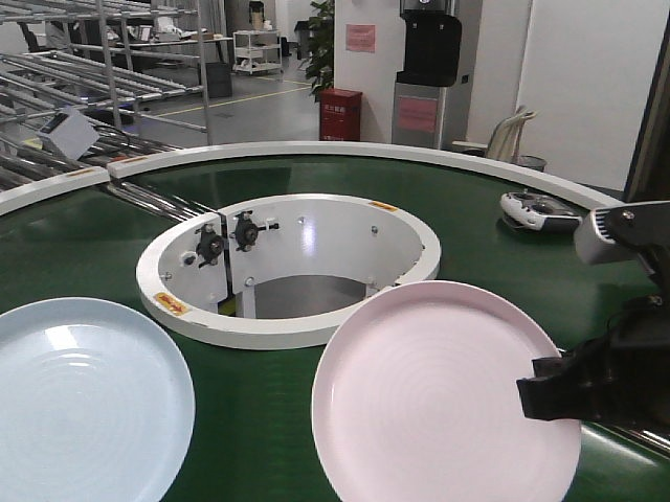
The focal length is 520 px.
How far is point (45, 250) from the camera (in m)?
1.171
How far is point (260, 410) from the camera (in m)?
0.719
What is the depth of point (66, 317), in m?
0.417
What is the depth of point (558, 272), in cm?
110.0
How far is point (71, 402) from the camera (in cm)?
39.0
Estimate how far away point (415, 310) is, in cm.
41.2
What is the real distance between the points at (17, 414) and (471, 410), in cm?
32.9
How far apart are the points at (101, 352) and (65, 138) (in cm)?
175.5
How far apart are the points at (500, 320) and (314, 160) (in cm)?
146.0
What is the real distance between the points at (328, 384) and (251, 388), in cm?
39.8
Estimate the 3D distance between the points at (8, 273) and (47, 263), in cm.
7.6
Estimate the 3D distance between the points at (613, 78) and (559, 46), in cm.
41.5
